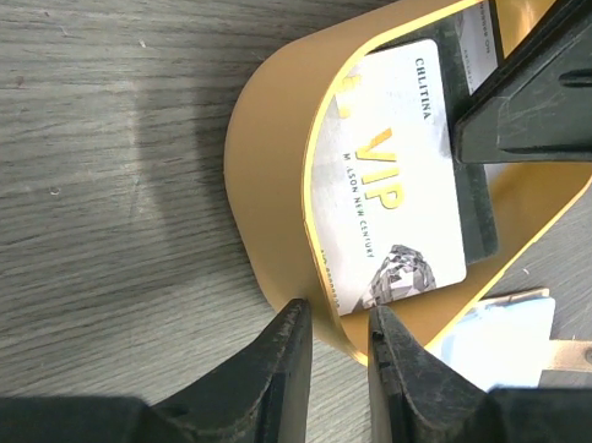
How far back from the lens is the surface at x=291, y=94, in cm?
13.1
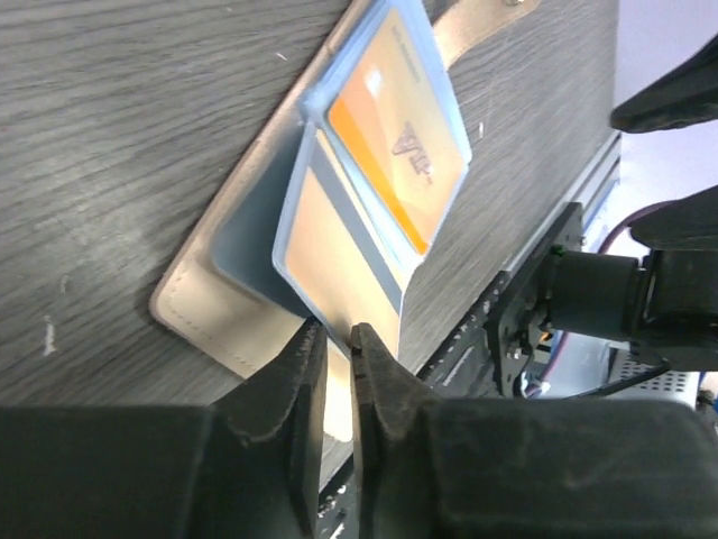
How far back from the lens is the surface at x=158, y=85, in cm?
11.7
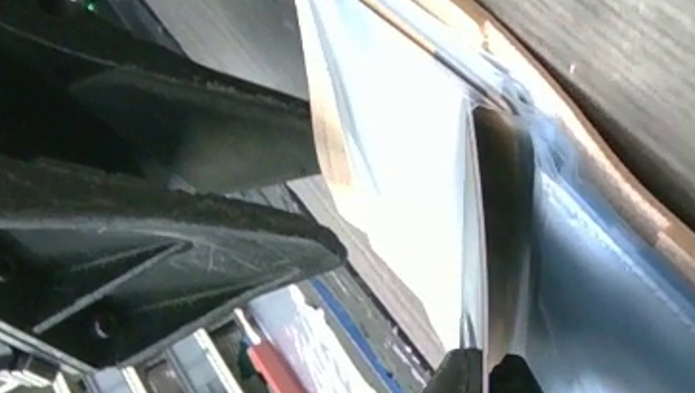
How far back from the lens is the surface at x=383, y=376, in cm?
36.4
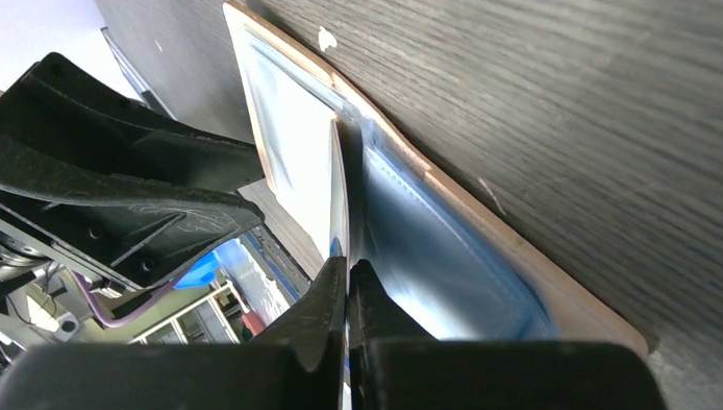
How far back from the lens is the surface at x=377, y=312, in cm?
9.4
